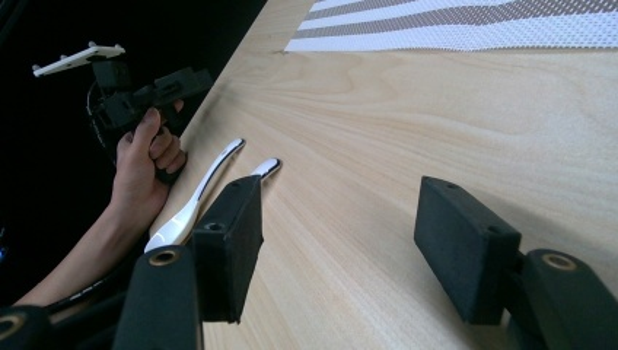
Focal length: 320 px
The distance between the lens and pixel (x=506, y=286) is 7 centimetres.
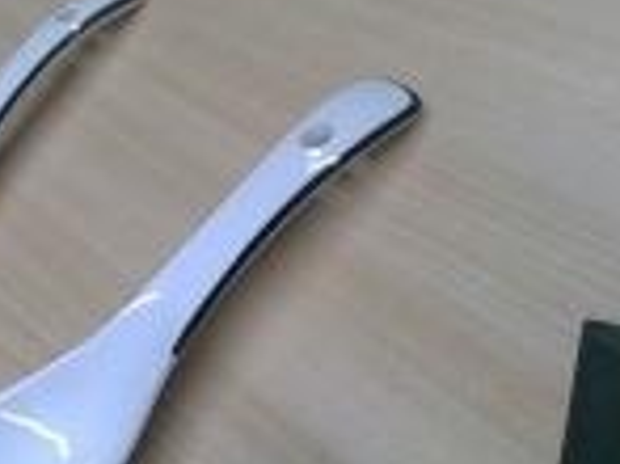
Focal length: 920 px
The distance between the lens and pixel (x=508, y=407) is 14 centimetres.
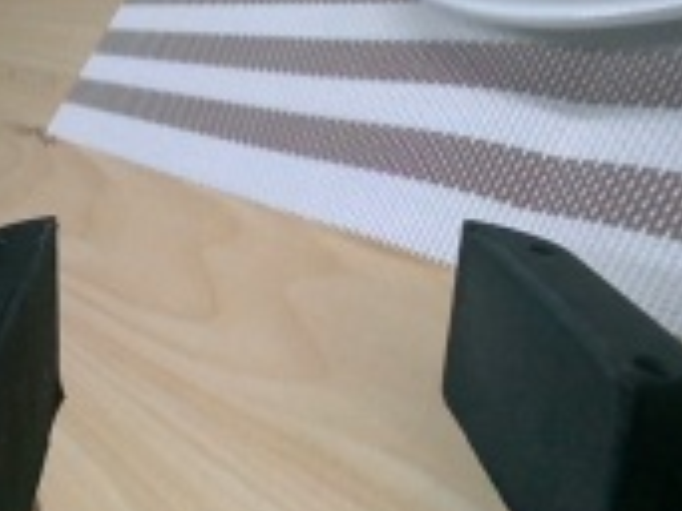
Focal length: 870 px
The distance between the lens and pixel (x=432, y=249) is 18 centimetres.
